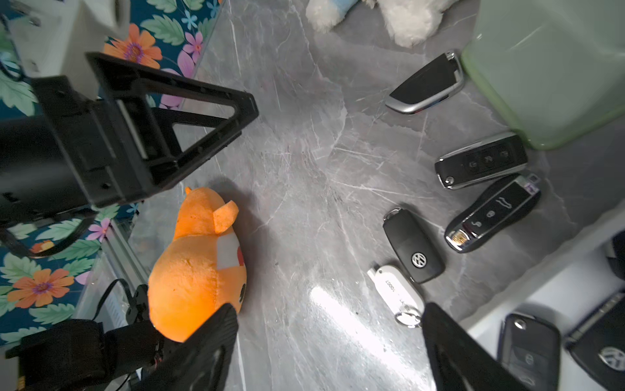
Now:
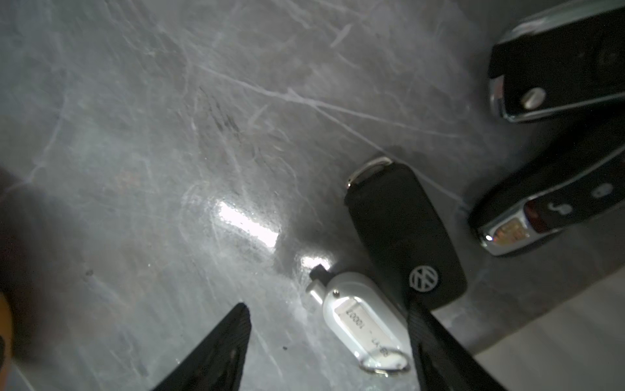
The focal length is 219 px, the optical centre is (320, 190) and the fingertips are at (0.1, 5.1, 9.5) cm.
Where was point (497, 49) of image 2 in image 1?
[435, 164]
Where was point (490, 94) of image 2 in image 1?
[439, 180]
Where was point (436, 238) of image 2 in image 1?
[422, 240]
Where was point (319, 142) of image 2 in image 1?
[373, 204]
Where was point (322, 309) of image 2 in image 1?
[374, 280]
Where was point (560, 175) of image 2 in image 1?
[473, 209]
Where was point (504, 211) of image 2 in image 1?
[454, 227]
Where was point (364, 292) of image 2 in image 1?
[394, 271]
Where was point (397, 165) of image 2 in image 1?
[404, 210]
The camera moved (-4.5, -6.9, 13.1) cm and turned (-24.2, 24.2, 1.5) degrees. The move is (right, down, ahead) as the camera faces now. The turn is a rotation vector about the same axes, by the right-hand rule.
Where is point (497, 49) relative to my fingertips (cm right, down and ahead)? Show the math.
Match in image 1: (435, 164)
Lens distortion: small
Without the rotation = (435, 164) rotated by (24.2, -24.2, -1.5) degrees = (339, 66)
Shift in x = 339 − 497 = -158 px
Pixels from centre = 339 − 320 = 19 px
Depth = (focal length × move right − pixels from centre × move ahead) / shift = (219 × (-4.5) − 19 × 13.1) / (-158) = (-985.5 − 248.9) / (-158) = -1234.4 / (-158) = 7.8 cm
Right of the camera ≈ 6.3 cm
Down from the camera ≈ -4.7 cm
From the fingertips = (right, down, depth) − fingertips = (6.3, -4.7, 7.8) − (0.1, 5.1, 9.5) = (6.2, -9.8, -1.7) cm
Between the fingers? no
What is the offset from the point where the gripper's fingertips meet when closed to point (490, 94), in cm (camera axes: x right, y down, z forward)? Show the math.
Match in image 1: (439, 180)
Lens distortion: small
Without the rotation = (439, 180) rotated by (24.2, -24.2, -1.5) degrees = (341, 84)
Shift in x = 341 − 490 = -149 px
Pixels from centre = 341 − 320 = 21 px
Depth = (focal length × move right − pixels from centre × move ahead) / shift = (219 × (-4.5) − 21 × 13.1) / (-149) = (-985.5 − 275.1) / (-149) = -1260.6 / (-149) = 8.5 cm
Right of the camera ≈ 6.6 cm
Down from the camera ≈ -3.5 cm
From the fingertips = (right, down, depth) − fingertips = (6.6, -3.5, 8.5) − (0.1, 5.1, 9.5) = (6.5, -8.6, -1.0) cm
Between the fingers? no
